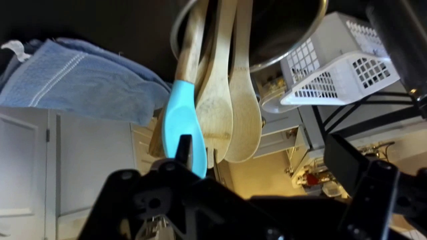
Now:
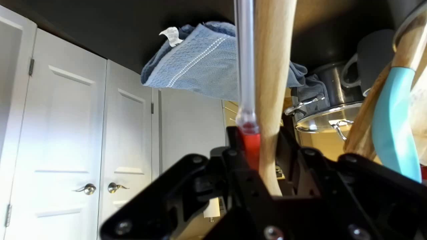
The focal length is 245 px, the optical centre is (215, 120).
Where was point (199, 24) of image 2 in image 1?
[48, 40]
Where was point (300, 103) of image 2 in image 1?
hidden
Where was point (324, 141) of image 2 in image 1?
hidden
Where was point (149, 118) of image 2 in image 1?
[44, 147]
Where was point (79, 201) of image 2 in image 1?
out of view
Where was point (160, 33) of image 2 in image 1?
[3, 47]
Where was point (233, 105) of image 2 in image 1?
[145, 129]
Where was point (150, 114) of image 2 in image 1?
[45, 142]
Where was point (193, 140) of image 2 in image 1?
[99, 168]
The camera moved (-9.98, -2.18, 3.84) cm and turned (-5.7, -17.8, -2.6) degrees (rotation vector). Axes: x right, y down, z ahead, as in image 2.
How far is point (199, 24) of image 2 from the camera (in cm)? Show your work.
Match in image 1: (48, 40)
Lens distortion: small
With the camera's turn undone = (48, 40) rotated by (5.7, 17.8, 2.6) degrees = (142, 20)
Disparity in x = 142 - 199 = -57 px
Pixels from centre = 142 - 215 = -73 px
Depth = (focal length · move right - pixels from centre · move ahead) / disparity = (245 · (-9.98) - (-73) · 3.84) / (-57) = (-2445.1 - (-280.32)) / (-57) = -2164.78 / (-57) = 38.0 cm
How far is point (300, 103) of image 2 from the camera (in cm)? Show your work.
Match in image 1: hidden, so can't triangulate
Estimated depth ≈ 59.9 cm
